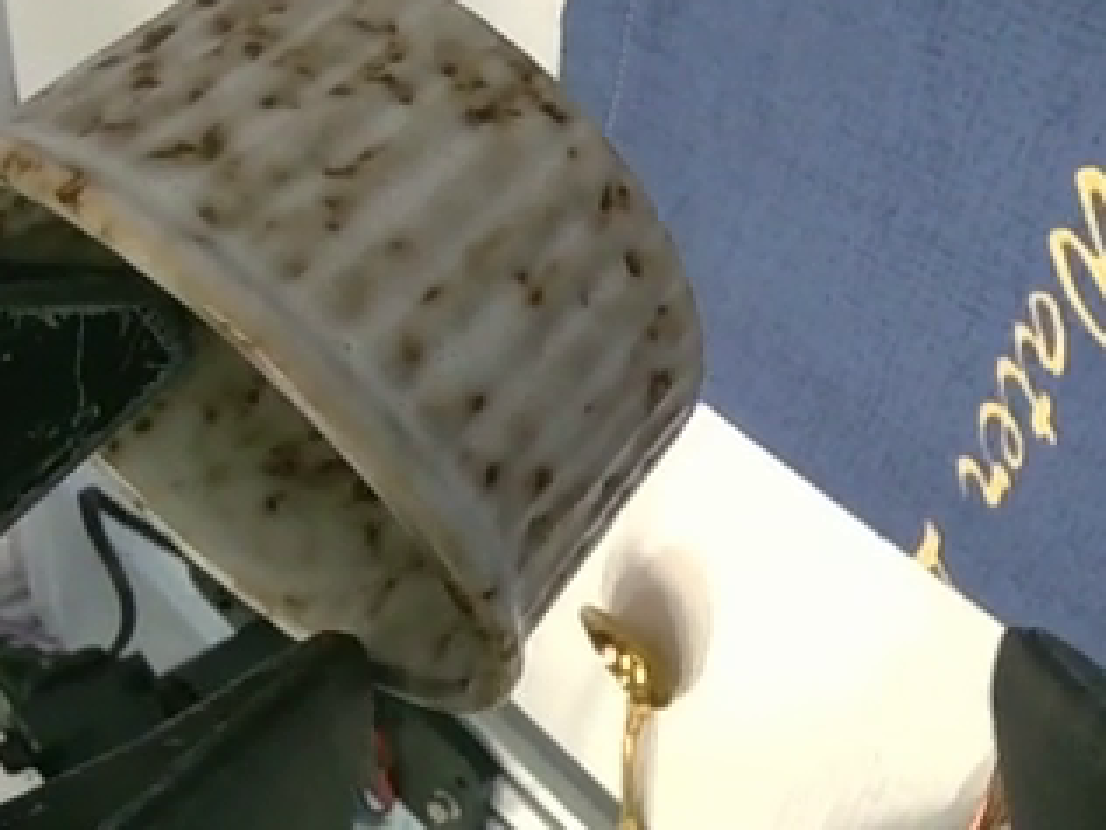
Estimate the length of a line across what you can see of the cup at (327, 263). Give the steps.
True size ~ 6.1 cm
Edge pixels: (140, 25), (573, 576)
Apparent size = sqrt((573 - 140)**2 + (576 - 25)**2) = 701 px
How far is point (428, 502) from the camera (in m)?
0.105
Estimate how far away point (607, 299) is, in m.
0.119
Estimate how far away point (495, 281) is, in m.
0.111
